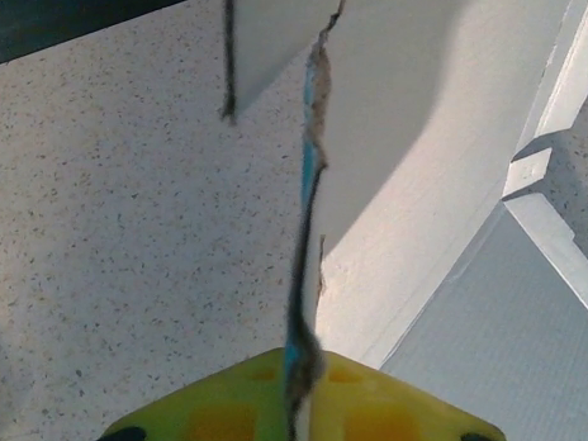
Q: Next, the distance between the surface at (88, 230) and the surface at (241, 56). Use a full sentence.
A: The straight-line distance between the surface at (88, 230) and the surface at (241, 56) is 18.1 cm.
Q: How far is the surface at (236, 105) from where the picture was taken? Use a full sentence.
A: From the viewpoint of this photo, the surface at (236, 105) is 37.9 cm away.
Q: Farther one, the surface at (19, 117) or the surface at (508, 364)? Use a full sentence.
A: In terms of distance to the camera, between the surface at (19, 117) and the surface at (508, 364) the larger belongs to the surface at (19, 117).
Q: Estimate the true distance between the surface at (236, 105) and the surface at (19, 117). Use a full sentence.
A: Taking depth into account, the surface at (236, 105) and the surface at (19, 117) are 16.8 cm apart.
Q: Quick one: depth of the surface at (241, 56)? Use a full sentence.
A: Measured from the camera, the surface at (241, 56) is 39.8 cm away.
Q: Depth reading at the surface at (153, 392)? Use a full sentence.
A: Looking through the camera, the surface at (153, 392) is about 29.6 cm away.
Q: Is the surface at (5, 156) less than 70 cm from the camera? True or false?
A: True
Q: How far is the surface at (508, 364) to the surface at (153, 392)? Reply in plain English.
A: Straight-line distance, the surface at (508, 364) to the surface at (153, 392): 21.1 cm.
